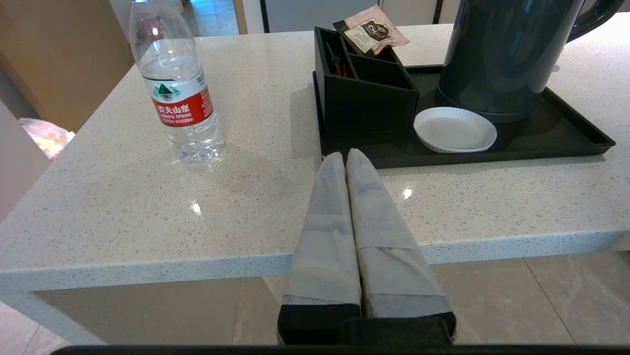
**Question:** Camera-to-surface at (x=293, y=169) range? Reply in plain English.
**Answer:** I'd estimate 39.7 cm.

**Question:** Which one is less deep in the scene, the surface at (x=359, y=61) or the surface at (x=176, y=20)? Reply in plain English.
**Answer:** The surface at (x=176, y=20), by the look of it.

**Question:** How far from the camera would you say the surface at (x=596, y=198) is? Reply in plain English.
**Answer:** It's about 35.2 cm away.

